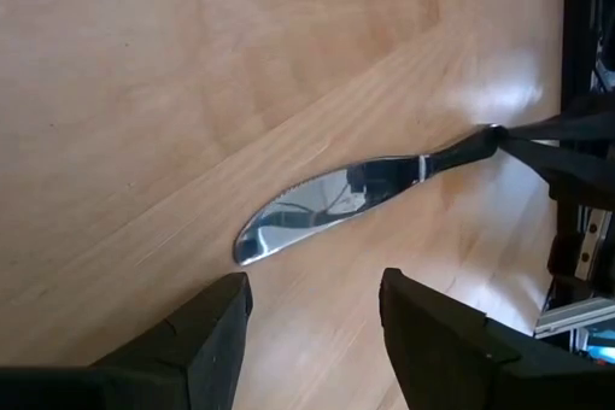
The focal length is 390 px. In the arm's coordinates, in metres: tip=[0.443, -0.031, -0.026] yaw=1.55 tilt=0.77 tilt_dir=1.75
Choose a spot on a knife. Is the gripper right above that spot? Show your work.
Knife: pixel (327, 199)
Spot straight below the gripper: (278, 276)
Gap right in the image: about 0.020 m
Gap up in the image: about 0.021 m
Image right, in the arm's axes = (cos(yaw), sin(yaw)) = (cos(1.55), sin(1.55)) = (0.021, 1.000)
Image up, in the arm's axes = (-sin(yaw), cos(yaw)) = (-1.000, 0.021)
Move = gap right * image right + gap up * image up = 0.020 * (0.021, 1.000) + 0.021 * (-1.000, 0.021) = (-0.021, 0.020) m
New position = tip + move = (0.443, -0.031) + (-0.021, 0.020) = (0.422, -0.011) m
Length of the move = sqrt((-0.021)^2 + 0.020^2) = 0.029 m
Lined up (within 0.02 m)? 0.029 >= 0.02, so no
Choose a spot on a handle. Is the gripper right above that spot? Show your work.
Handle: pixel (475, 148)
Spot straight below the gripper: (278, 276)
Gap right in the image: about 0.145 m
Gap up in the image: about 0.034 m
Image right, in the arm's axes = (cos(yaw), sin(yaw)) = (cos(1.55), sin(1.55)) = (0.021, 1.000)
Image up, in the arm's axes = (-sin(yaw), cos(yaw)) = (-1.000, 0.021)
Move = gap right * image right + gap up * image up = 0.145 * (0.021, 1.000) + 0.034 * (-1.000, 0.021) = (-0.031, 0.146) m
New position = tip + move = (0.443, -0.031) + (-0.031, 0.146) = (0.412, 0.115) m
Length of the move = sqrt((-0.031)^2 + 0.146^2) = 0.149 m
Lined up (within 0.02 m)? 0.149 >= 0.02, so no
